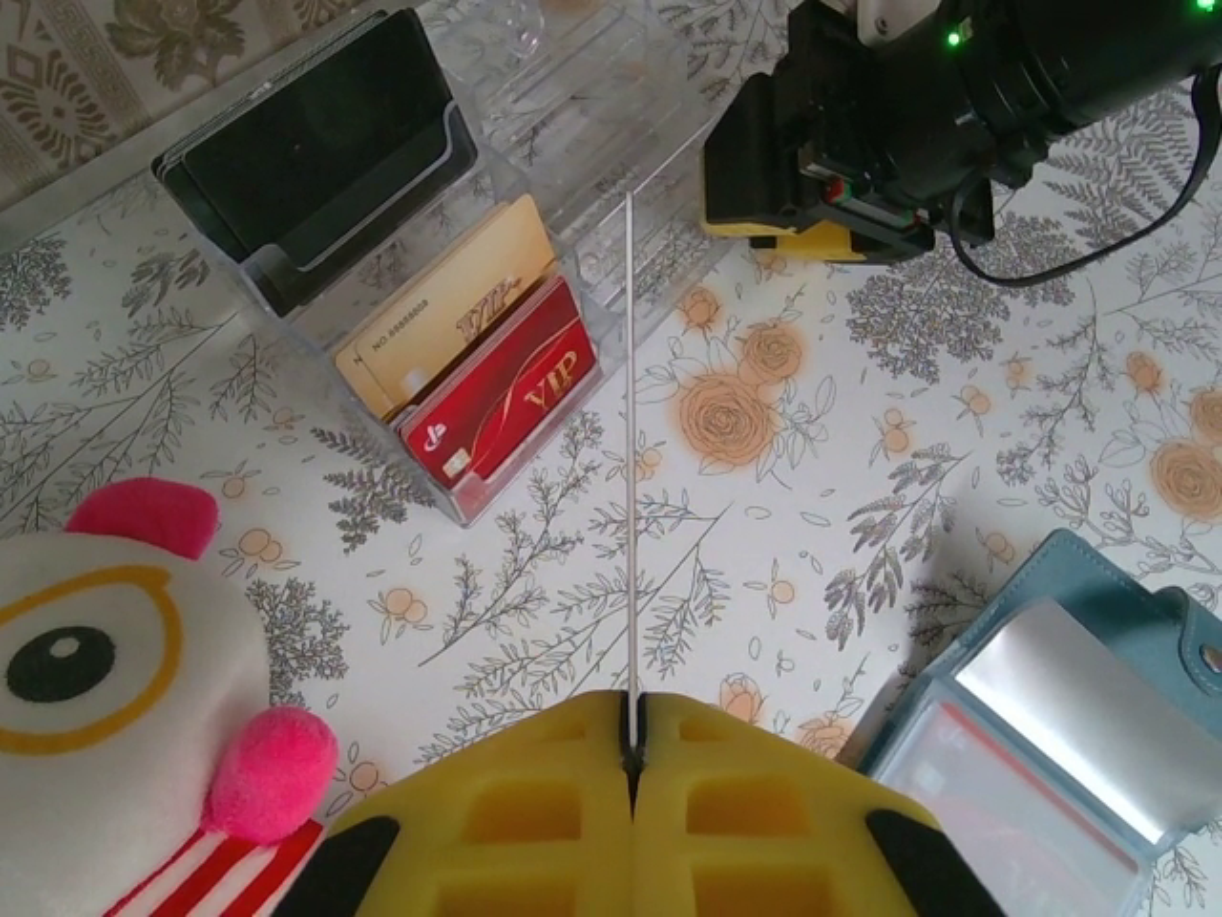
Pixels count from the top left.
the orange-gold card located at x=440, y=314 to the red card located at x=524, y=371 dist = 3.9cm
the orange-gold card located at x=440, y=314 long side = 9.1cm
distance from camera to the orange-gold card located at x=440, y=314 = 25.7cm
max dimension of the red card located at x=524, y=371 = 8.4cm
